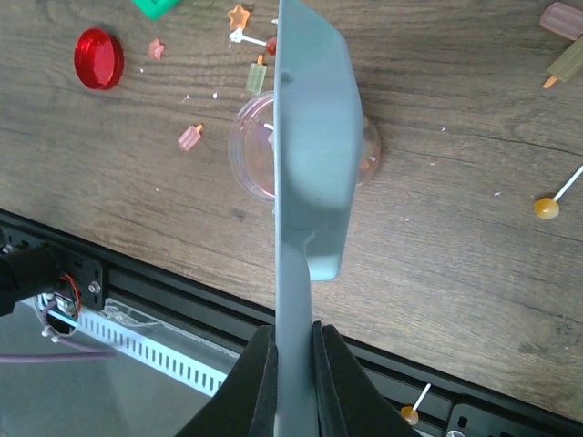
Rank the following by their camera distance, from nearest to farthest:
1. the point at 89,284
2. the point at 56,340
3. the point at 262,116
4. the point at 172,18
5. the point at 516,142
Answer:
the point at 262,116, the point at 516,142, the point at 172,18, the point at 89,284, the point at 56,340

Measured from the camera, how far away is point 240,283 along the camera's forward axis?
374mm

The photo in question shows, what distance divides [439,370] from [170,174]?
32.7 centimetres

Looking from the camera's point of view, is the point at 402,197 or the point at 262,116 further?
the point at 402,197

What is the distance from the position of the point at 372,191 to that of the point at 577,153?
0.14 meters

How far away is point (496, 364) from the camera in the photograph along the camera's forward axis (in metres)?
0.28

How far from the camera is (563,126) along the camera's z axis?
9.60 inches

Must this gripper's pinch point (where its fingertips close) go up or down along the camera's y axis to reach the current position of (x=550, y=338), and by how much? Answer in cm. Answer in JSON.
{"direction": "down", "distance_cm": 5.6}

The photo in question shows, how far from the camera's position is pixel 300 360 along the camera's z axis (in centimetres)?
8.0

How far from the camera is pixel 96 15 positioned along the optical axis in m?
0.40

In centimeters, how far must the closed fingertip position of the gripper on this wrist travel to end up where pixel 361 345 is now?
25.9

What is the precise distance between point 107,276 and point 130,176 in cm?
13.8

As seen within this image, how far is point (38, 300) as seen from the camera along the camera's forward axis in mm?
524

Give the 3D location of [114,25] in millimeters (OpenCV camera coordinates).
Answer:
(-194, -214, 389)

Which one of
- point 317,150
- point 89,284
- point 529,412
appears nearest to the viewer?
point 317,150

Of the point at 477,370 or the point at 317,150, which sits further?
the point at 477,370

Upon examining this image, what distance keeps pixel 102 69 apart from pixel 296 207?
0.41 m

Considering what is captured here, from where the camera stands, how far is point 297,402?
75 mm

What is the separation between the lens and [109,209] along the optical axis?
17.17 inches

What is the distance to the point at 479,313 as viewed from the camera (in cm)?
28.4

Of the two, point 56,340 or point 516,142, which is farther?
point 56,340

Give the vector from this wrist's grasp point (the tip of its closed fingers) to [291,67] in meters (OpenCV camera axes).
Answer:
(-0.001, -0.075, 0.001)

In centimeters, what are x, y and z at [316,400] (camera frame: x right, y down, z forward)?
(0.6, 4.0, 7.8)

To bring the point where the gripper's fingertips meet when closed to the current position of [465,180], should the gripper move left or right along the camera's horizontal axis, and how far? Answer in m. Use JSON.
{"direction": "right", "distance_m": 0.135}

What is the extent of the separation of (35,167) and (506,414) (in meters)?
0.60

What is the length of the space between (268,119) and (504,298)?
0.23 m

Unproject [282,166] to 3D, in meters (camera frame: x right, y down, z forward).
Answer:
(-0.002, -0.014, 0.093)
